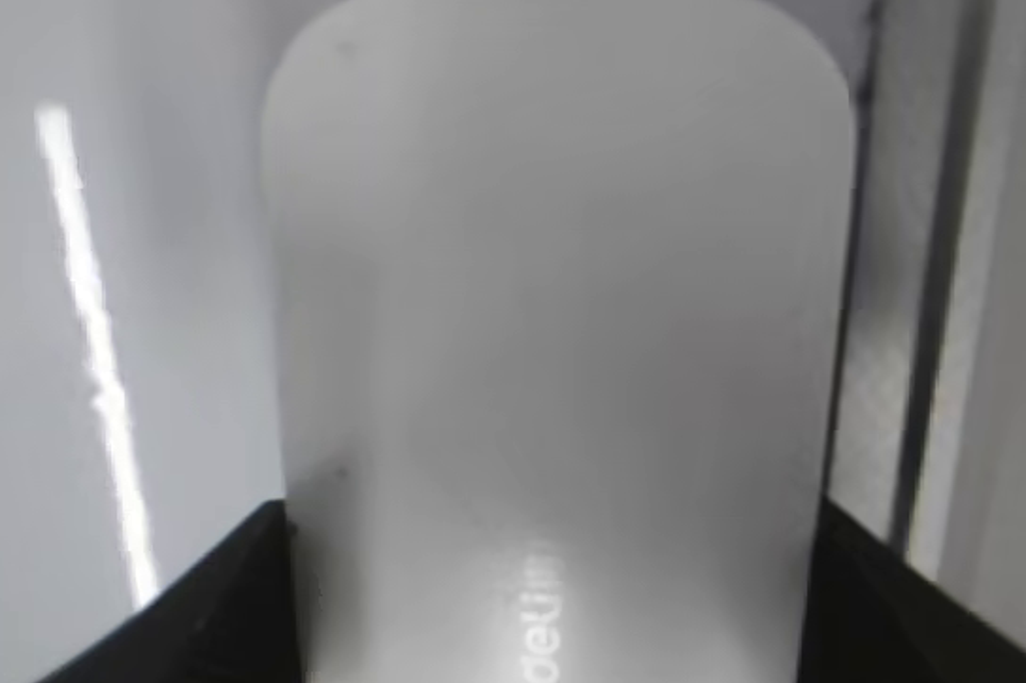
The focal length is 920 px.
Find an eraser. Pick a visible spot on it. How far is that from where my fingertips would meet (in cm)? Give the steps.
Where the fingertips would meet: pixel (542, 559), depth ≈ 12.1 cm
Eraser: pixel (547, 287), depth ≈ 10.2 cm
Ahead = object depth − fingertip depth = 10.2 − 12.1 = -1.9 cm
Right of the fingertips ≈ 0.1 cm
Down from the fingertips ≈ -3.4 cm
Straight-line distance = √(ahead² + right² + down²) = √((-1.9)² + 0.1² + (-3.4)²) = 3.9 cm
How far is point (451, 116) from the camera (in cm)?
9.9
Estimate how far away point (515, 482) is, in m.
0.108
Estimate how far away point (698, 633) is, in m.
0.112
